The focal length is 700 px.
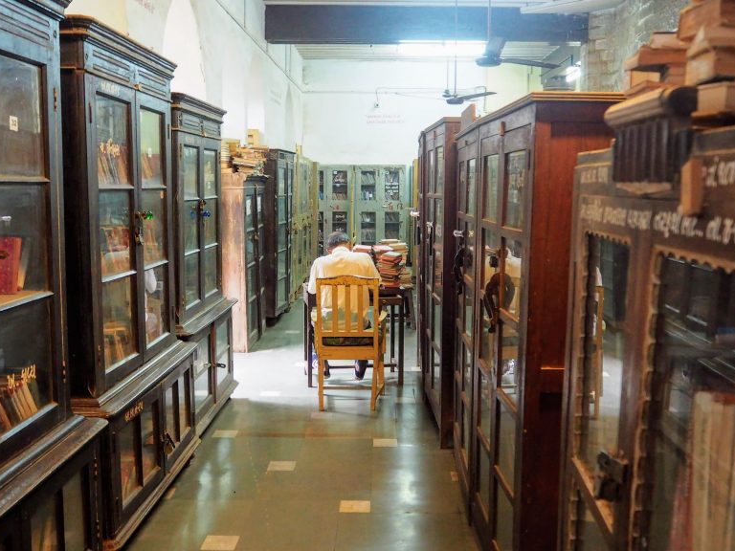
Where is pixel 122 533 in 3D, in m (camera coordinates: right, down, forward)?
(-1.16, 1.22, 3.33)

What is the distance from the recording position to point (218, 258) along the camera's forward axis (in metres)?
5.67

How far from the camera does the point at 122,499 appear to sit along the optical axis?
11.1 ft

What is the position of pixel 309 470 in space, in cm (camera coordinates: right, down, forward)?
(-36, 122, 438)

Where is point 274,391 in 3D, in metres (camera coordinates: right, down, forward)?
(-0.80, 1.00, 6.03)

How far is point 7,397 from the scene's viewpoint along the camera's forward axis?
8.15 feet

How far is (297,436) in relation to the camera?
4.96 meters

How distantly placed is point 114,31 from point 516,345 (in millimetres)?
2251

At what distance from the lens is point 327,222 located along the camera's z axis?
1320cm

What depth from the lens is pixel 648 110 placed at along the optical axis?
1.15 meters

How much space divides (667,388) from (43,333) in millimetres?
2259

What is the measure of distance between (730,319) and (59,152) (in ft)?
7.97

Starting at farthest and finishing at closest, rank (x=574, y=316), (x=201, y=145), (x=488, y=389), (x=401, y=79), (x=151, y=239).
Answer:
(x=401, y=79)
(x=201, y=145)
(x=151, y=239)
(x=488, y=389)
(x=574, y=316)

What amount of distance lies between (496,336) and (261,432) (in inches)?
107

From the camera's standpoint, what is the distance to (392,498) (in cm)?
399

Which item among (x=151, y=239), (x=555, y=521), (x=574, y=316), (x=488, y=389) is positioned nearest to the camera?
(x=574, y=316)

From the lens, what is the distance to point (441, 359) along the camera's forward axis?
4578 millimetres

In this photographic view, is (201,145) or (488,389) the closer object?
(488,389)

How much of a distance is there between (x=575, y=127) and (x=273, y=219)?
21.4 feet

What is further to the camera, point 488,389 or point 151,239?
point 151,239

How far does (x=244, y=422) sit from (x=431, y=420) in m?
1.40

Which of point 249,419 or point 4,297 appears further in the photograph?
point 249,419

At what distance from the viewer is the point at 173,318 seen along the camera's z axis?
432cm
